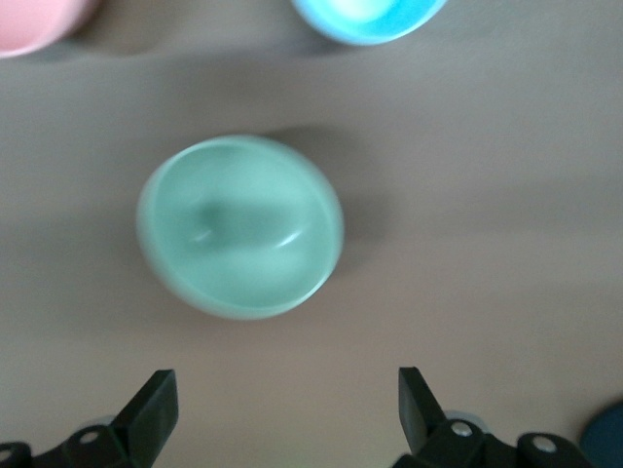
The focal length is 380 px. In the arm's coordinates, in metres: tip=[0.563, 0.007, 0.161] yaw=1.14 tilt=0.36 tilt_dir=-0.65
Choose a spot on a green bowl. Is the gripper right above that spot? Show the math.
Green bowl: at (240, 224)
Where the gripper would land: (312, 229)
Error right in the image ≈ -0.060 m
Error up in the image ≈ -0.002 m
Image right, in the arm's axes = (cos(yaw), sin(yaw)) = (cos(1.14), sin(1.14)) = (0.418, 0.909)
Image up, in the arm's axes = (-sin(yaw), cos(yaw)) = (-0.909, 0.418)
Move = error right × image right + error up × image up = -0.060 × (0.418, 0.909) + (-0.002) × (-0.909, 0.418) = (-0.023, -0.055) m
Goal = tip + move = (0.563, 0.007) + (-0.023, -0.055) = (0.540, -0.048) m
Length of the move = √((-0.023)² + (-0.055)²) = 0.060 m
Lined up (within 0.02 m)? 0.060 ≥ 0.02, so no
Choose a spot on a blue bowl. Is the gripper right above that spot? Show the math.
Blue bowl: at (348, 21)
Where the gripper would land: (312, 229)
Error right in the image ≈ 0.023 m
Error up in the image ≈ 0.141 m
Image right, in the arm's axes = (cos(yaw), sin(yaw)) = (cos(1.14), sin(1.14)) = (0.418, 0.909)
Image up, in the arm's axes = (-sin(yaw), cos(yaw)) = (-0.909, 0.418)
Move = error right × image right + error up × image up = 0.023 × (0.418, 0.909) + 0.141 × (-0.909, 0.418) = (-0.119, 0.080) m
Goal = tip + move = (0.563, 0.007) + (-0.119, 0.080) = (0.444, 0.087) m
Length of the move = √((-0.119)² + 0.080²) = 0.143 m
Lined up (within 0.02 m)? 0.143 ≥ 0.02, so no
